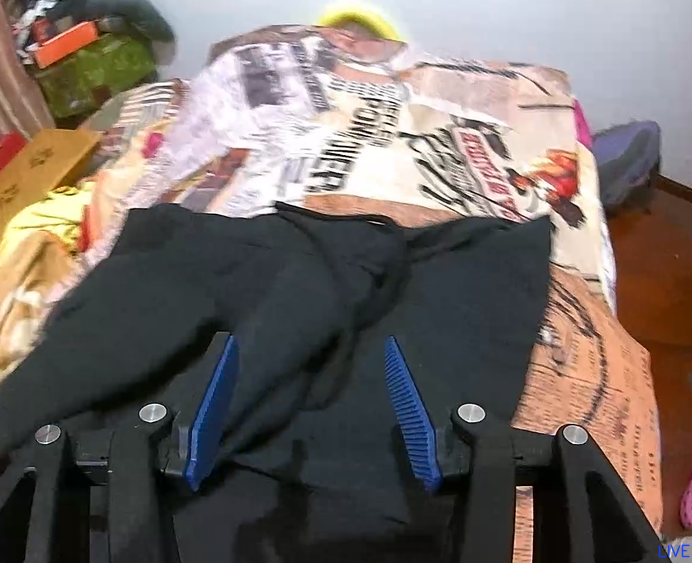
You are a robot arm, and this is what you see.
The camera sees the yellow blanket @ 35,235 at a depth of 396 mm.
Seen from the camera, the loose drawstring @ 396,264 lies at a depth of 272 mm.
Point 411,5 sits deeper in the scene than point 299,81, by 464 mm.
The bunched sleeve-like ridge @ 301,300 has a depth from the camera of 255 mm.
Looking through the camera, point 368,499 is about 189 mm away.
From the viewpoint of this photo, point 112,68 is 1139 mm away.
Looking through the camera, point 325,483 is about 199 mm away.
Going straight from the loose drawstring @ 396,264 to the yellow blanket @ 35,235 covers 516 mm.
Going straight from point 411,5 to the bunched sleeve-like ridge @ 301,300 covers 1315 mm.
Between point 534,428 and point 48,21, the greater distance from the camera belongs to point 48,21.
